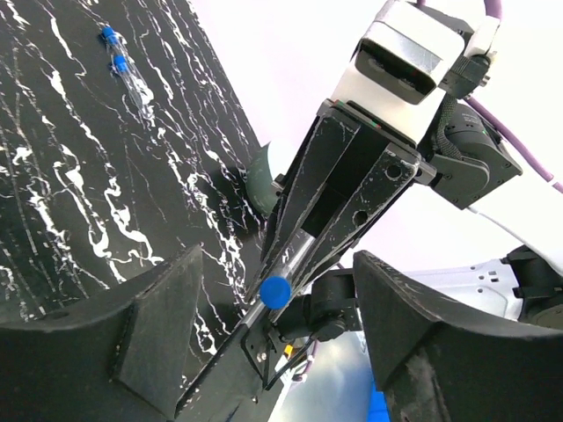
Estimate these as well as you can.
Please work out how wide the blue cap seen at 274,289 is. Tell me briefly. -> The width of the blue cap seen at 274,289 is 1.3 centimetres.
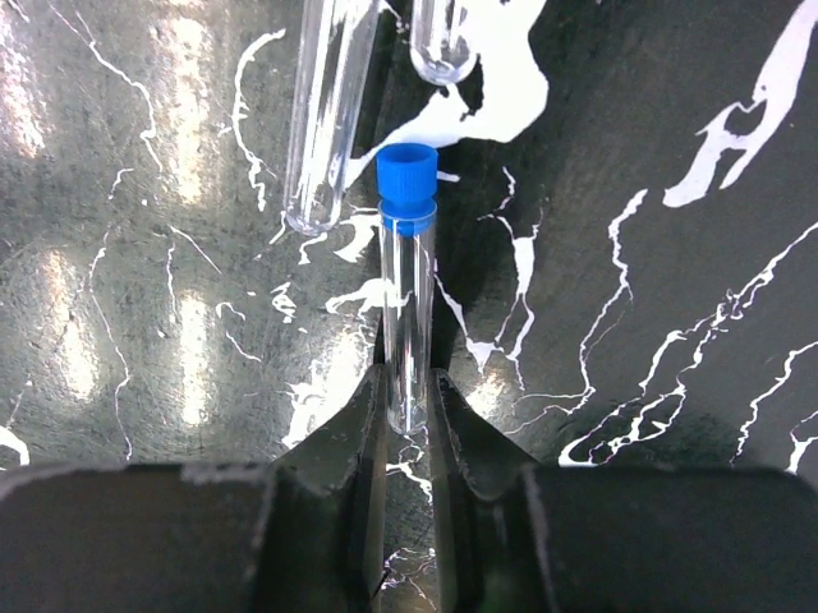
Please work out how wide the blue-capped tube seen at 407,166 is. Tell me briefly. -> The width of the blue-capped tube seen at 407,166 is 1.2 centimetres.
